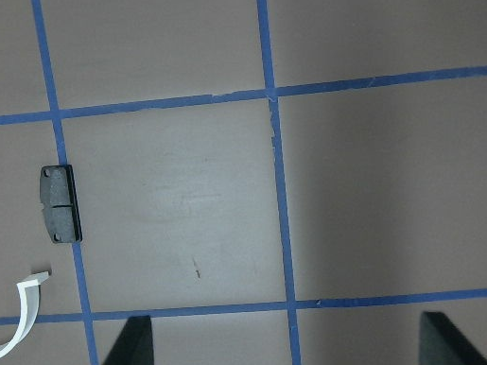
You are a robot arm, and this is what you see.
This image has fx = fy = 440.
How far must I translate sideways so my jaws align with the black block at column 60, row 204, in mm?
Left 225 mm
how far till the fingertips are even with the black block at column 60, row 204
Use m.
0.327 m
